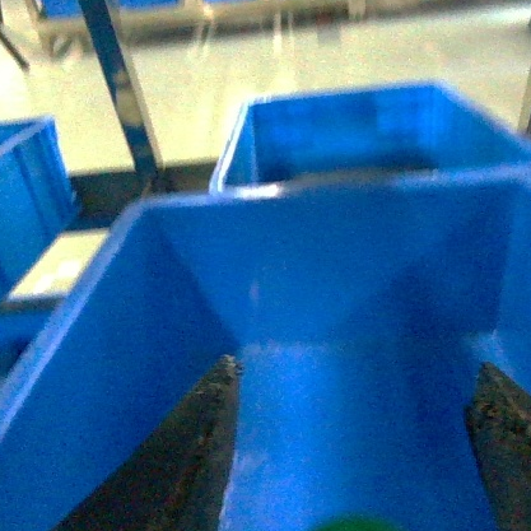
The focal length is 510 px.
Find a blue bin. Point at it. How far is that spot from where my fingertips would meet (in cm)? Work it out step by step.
Where the fingertips would meet: pixel (349, 374), depth: about 10.1 cm
Blue bin: pixel (420, 126), depth: about 85.8 cm
Ahead = object depth - fingertip depth = 85.8 - 10.1 = 75.7 cm
Right of the fingertips: about 18.7 cm
Down from the fingertips: about -24.3 cm
Total distance = sqrt(ahead^2 + right^2 + down^2) = sqrt(75.7^2 + 18.7^2 + (-24.3)^2) = 81.7 cm
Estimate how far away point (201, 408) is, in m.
0.08
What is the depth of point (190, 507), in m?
0.07
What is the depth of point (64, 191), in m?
0.86
